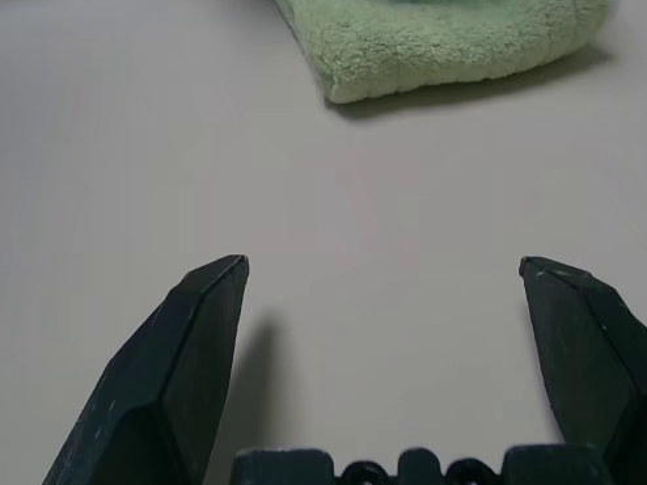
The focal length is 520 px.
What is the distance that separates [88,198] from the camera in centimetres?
15.6

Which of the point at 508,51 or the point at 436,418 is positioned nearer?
the point at 436,418

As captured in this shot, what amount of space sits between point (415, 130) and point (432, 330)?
0.08 meters

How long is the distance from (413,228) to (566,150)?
0.213 feet

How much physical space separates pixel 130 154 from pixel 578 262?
0.14 metres

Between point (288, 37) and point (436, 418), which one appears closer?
point (436, 418)

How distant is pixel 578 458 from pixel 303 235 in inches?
3.73

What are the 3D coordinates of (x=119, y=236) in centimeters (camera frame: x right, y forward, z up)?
(-5.7, 14.5, 0.2)

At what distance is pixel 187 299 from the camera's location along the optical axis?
0.10 metres

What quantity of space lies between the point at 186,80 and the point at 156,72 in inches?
0.58

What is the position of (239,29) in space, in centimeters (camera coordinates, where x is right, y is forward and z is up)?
(-3.7, 22.5, 9.3)

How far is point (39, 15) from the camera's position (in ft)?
0.78

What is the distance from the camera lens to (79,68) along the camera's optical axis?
0.674 feet

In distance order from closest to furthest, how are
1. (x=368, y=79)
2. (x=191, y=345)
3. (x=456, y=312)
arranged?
(x=191, y=345)
(x=456, y=312)
(x=368, y=79)

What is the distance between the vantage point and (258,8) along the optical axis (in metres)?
0.24

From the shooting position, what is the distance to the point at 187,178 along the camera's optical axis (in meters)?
0.16

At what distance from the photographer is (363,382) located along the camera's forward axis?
11.6cm

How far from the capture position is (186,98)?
0.623 feet

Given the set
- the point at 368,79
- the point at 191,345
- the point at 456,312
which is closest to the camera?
the point at 191,345

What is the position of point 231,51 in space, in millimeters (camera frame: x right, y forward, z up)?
(-38, 212, 78)

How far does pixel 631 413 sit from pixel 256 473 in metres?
0.06

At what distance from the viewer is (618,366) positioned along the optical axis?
0.268ft

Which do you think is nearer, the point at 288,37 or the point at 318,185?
the point at 318,185
